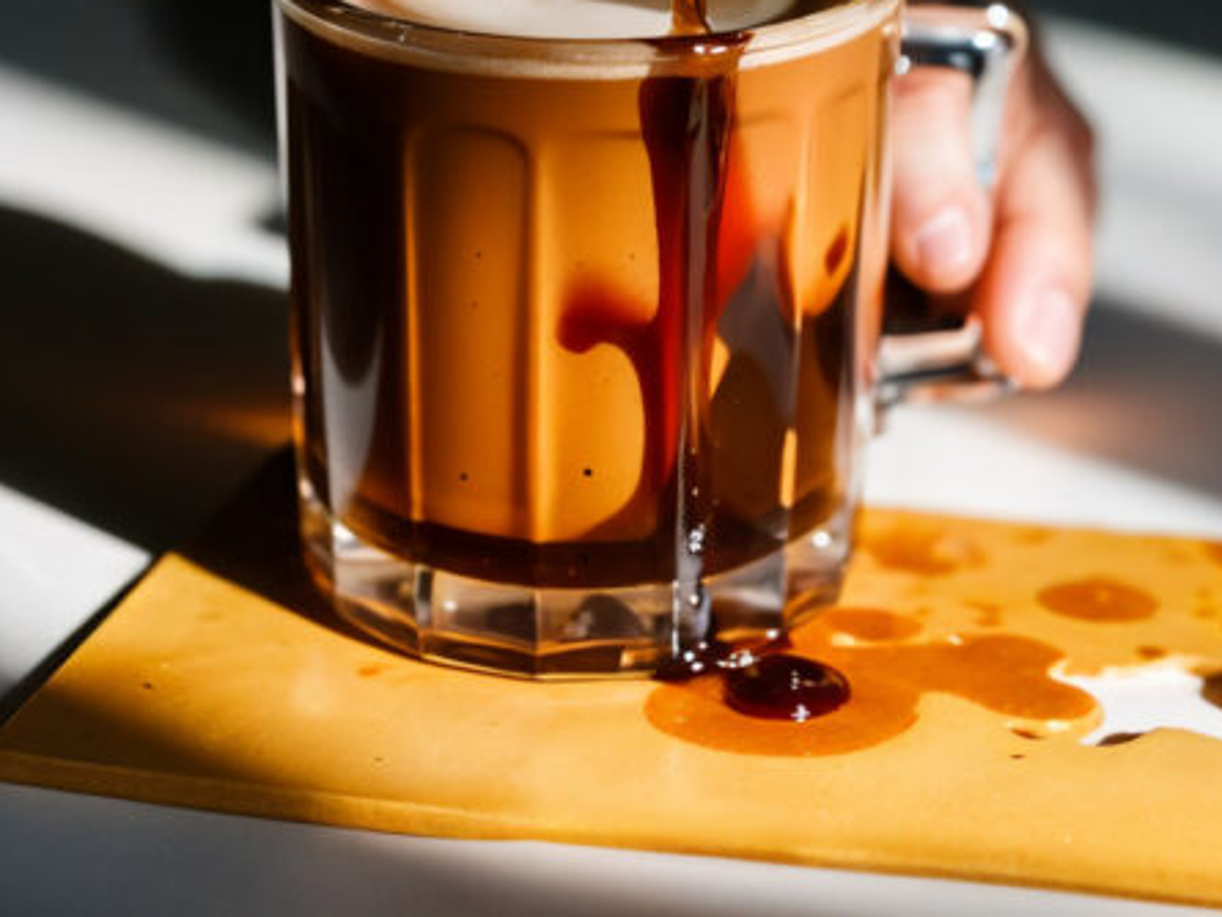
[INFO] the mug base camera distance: 20.9 in
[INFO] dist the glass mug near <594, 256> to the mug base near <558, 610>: 1.8 in
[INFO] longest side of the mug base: 2.6 in
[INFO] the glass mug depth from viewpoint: 20.6 in
